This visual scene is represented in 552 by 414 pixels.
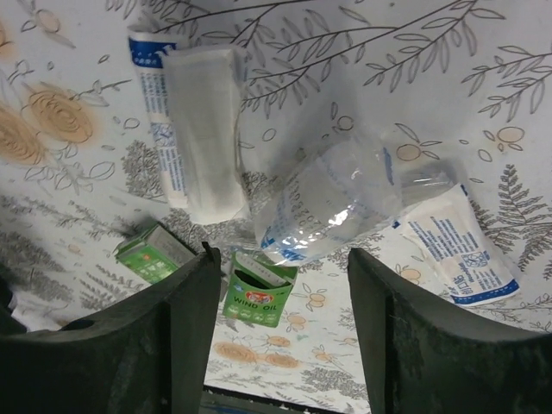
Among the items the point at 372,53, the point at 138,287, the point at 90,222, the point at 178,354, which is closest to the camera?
the point at 178,354

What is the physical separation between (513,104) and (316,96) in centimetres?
6.4

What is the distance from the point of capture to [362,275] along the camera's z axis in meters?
0.120

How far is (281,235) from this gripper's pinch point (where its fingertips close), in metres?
0.012

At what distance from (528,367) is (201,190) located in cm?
13.2

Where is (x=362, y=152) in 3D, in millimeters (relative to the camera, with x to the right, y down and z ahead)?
(28, -18, 119)

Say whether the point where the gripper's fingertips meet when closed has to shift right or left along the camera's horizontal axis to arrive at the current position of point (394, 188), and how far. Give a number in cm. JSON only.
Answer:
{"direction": "right", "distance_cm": 3.6}

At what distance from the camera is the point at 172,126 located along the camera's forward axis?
14.5cm

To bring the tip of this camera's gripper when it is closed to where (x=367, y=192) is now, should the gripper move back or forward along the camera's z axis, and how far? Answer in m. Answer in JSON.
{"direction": "back", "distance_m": 0.030}

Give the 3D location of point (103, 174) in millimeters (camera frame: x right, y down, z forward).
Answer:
(-86, -16, 187)

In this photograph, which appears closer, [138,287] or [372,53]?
[372,53]

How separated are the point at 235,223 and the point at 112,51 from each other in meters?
0.094

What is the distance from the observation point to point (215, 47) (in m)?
0.116

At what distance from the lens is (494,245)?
165 mm

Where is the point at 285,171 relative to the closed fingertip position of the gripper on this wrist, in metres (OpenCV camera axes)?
(0.000, -0.035, 0.010)

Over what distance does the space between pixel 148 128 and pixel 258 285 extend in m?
0.092

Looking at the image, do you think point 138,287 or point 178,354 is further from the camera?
point 138,287

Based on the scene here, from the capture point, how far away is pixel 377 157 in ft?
0.391

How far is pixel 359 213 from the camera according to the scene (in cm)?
12.2

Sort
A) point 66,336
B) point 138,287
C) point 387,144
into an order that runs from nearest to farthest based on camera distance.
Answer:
point 66,336 < point 387,144 < point 138,287

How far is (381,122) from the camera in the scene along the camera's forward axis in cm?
13.2

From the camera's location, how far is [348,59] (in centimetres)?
11.8

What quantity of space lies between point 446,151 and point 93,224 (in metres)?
0.194

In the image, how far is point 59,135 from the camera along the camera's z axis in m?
0.173

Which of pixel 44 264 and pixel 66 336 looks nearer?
pixel 66 336

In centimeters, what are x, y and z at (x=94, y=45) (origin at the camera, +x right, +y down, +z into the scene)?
(-6.5, -5.8, 13.5)
